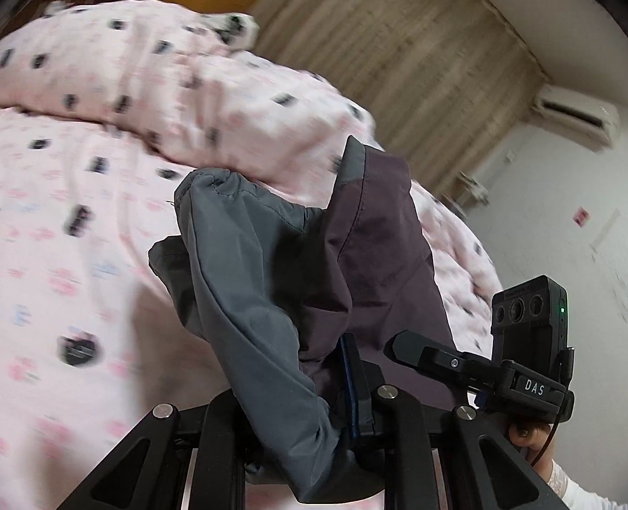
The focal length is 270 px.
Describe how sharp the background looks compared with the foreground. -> Slightly blurry, with a sharper foreground
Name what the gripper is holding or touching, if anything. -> A dark grey and purplish-brown piece of fabric
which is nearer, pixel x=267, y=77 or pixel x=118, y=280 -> pixel x=118, y=280
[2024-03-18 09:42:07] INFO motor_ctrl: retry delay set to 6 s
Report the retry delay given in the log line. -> The retry delay is 6 s.
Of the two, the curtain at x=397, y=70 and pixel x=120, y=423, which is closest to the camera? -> pixel x=120, y=423
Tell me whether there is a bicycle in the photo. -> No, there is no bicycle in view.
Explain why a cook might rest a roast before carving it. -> Resting lets the juices settle back through the meat, so less is lost when it is cut.
